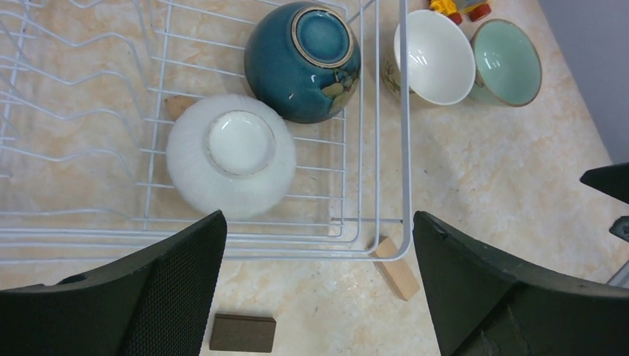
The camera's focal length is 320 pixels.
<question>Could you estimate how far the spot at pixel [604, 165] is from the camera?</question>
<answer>Approx. 557 millimeters</answer>
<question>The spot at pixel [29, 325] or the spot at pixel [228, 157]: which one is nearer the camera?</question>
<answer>The spot at pixel [29, 325]</answer>
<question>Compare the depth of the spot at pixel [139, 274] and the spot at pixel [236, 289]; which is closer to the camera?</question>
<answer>The spot at pixel [139, 274]</answer>
